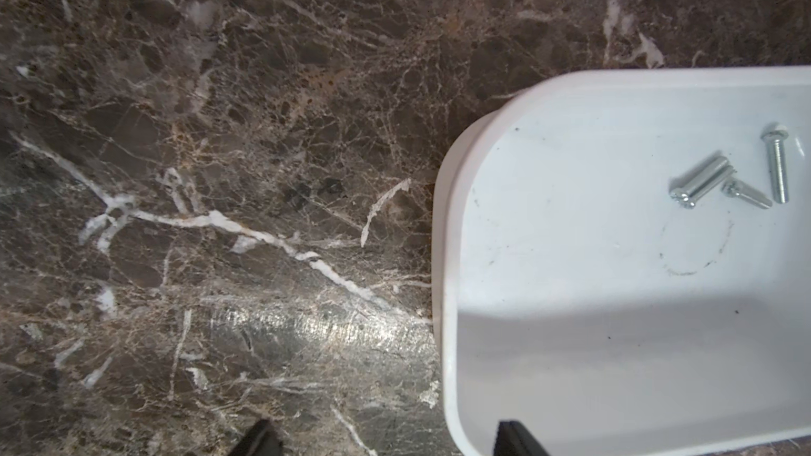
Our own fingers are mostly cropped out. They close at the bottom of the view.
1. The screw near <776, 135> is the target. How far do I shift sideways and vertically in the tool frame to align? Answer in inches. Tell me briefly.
Move 8.5in right and 1.9in up.
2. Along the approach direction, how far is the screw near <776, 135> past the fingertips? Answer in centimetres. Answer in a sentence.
The forward offset of the screw near <776, 135> from the gripper's fingertips along the tool axis is 13.7cm.
